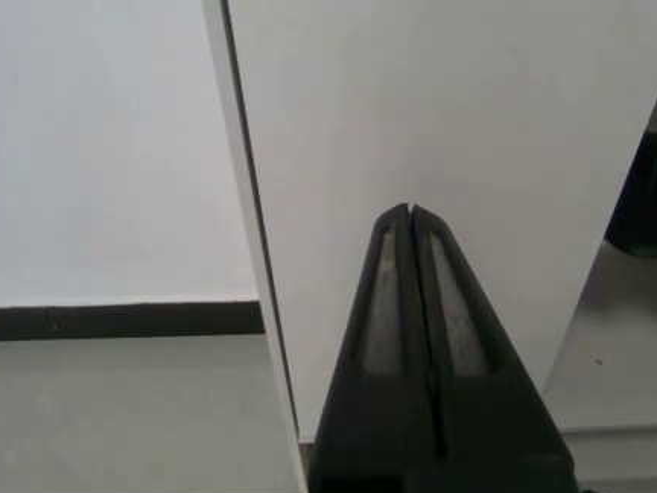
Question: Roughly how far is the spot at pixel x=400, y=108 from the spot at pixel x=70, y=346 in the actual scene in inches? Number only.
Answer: 28.0

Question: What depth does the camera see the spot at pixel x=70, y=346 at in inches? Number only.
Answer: 31.0

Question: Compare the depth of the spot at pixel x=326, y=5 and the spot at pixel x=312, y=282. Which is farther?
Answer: spot at pixel x=312, y=282

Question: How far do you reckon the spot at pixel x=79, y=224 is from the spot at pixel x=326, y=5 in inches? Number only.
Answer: 21.5

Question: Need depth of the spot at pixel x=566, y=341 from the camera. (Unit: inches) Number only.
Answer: 22.8

